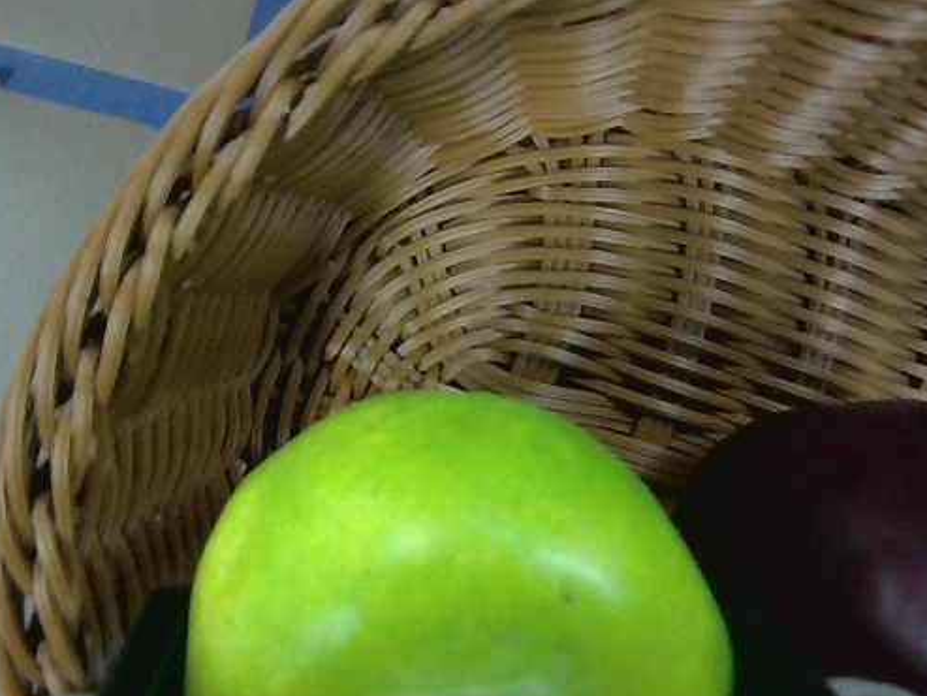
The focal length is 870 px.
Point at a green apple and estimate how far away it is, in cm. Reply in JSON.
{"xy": [457, 576], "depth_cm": 11.3}
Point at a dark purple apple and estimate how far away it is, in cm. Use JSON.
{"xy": [841, 538], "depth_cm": 15.3}
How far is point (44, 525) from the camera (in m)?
0.145
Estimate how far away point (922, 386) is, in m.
0.211
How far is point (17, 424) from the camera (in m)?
0.144
